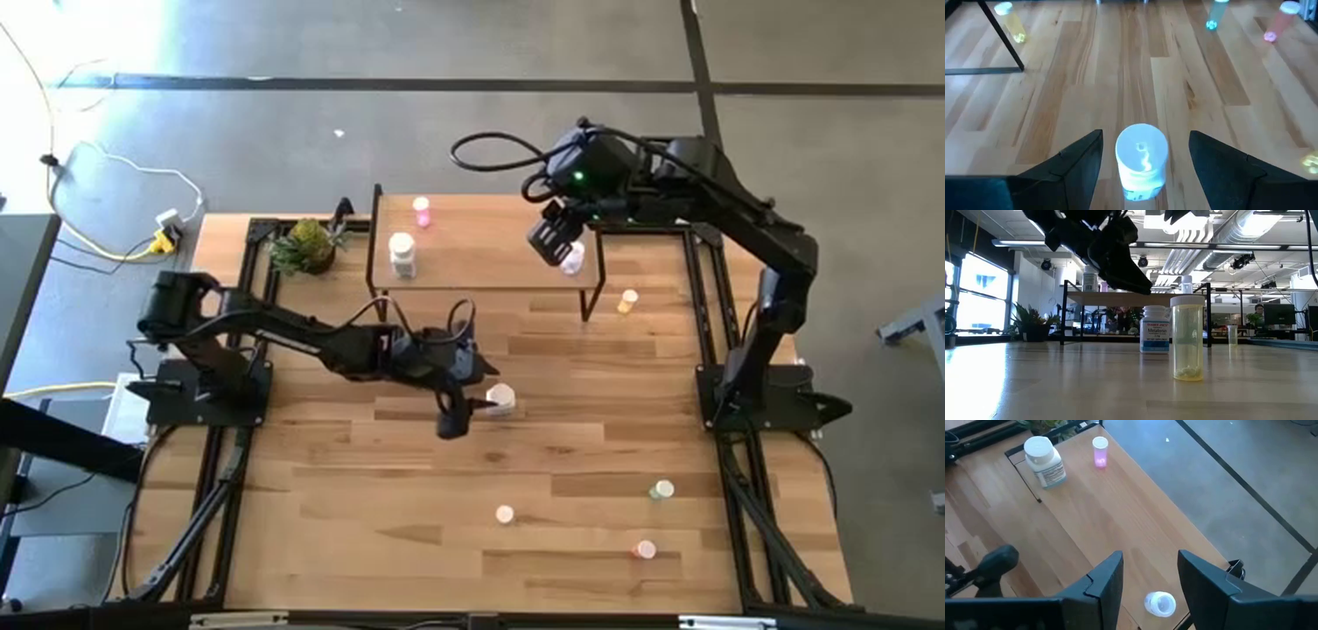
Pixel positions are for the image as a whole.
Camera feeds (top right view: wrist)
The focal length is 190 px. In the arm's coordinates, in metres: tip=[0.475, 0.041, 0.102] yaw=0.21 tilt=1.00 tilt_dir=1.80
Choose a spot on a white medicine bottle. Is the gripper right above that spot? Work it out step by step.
White medicine bottle: pixel (1141, 160)
Spot straight below the gripper: (1148, 159)
Gap right in the image ≈ -0.005 m
Gap up in the image ≈ -0.001 m
Image right, in the arm's axes = (cos(yaw), sin(yaw)) = (cos(0.21), sin(0.21)) = (0.978, 0.208)
Image up, in the arm's axes = (-sin(yaw), cos(yaw)) = (-0.208, 0.978)
Move = gap right × image right + gap up × image up = -0.005 × (0.978, 0.208) + (-0.001) × (-0.208, 0.978) = (-0.005, -0.002) m
Target = tip + move = (0.475, 0.041) + (-0.005, -0.002) = (0.470, 0.039) m
Length of the move = √((-0.005)² + (-0.002)²) = 0.005 m
Lined up (within 0.02 m)? 0.005 < 0.02, so yes
